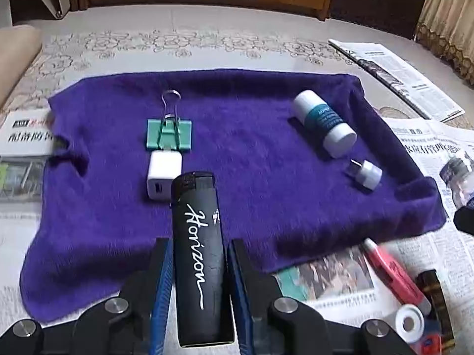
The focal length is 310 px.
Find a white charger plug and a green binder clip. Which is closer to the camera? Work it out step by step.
White charger plug: pixel (164, 162), depth ≈ 23.6 cm
Green binder clip: pixel (169, 133), depth ≈ 27.9 cm
Compare the depths: 23.6 < 27.9
Closer to the camera: white charger plug
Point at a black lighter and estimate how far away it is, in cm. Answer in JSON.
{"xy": [199, 254], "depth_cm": 11.7}
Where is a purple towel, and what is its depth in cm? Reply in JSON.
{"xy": [290, 200], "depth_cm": 25.2}
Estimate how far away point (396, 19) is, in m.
2.008
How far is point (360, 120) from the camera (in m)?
0.324
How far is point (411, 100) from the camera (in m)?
0.406
